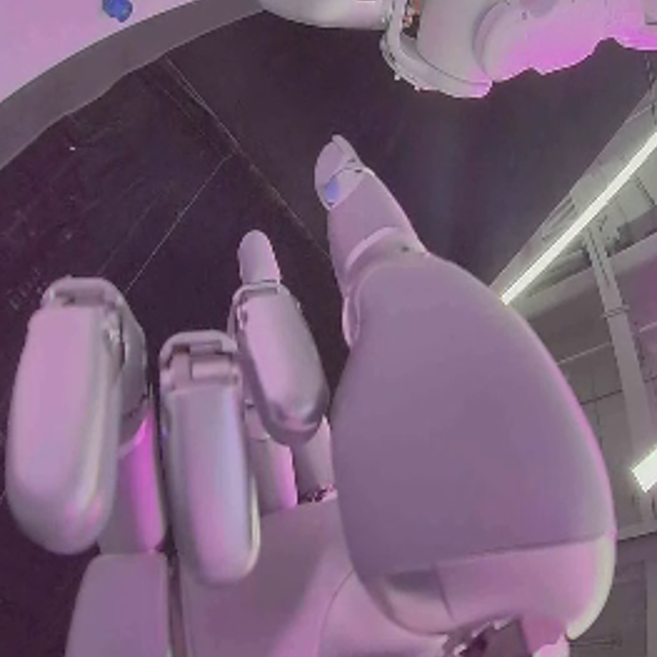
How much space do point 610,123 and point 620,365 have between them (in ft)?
4.695

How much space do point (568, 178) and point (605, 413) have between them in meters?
1.963

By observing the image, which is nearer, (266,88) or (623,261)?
(266,88)

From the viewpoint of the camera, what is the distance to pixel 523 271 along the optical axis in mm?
2411

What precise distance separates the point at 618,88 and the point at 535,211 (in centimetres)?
55.5

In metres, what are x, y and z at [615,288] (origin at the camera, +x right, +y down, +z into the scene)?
(2.117, -0.203, 1.930)

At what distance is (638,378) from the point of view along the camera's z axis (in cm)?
159.9

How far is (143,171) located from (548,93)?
1.290 m

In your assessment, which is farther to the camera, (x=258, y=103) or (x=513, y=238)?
(x=513, y=238)

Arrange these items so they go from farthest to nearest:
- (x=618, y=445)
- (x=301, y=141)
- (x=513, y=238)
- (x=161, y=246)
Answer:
(x=618, y=445)
(x=513, y=238)
(x=301, y=141)
(x=161, y=246)

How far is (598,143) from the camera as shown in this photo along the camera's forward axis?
3.291 ft

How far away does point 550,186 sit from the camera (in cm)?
111.8

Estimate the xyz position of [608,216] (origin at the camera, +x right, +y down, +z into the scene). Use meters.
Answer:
(2.591, -0.802, 2.391)

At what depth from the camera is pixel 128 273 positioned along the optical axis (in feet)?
2.330

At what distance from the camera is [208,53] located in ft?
2.532

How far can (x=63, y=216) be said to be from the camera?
0.591 meters

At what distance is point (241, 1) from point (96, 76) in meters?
0.276

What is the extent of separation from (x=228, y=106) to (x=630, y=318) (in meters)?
2.940

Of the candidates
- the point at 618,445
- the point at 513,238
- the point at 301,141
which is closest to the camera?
the point at 301,141

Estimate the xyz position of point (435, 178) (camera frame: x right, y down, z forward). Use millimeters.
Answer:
(373, -418, 1091)

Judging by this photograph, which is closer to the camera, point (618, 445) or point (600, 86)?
point (600, 86)

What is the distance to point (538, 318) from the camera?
2751 mm

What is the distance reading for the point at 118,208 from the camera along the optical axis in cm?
68.8
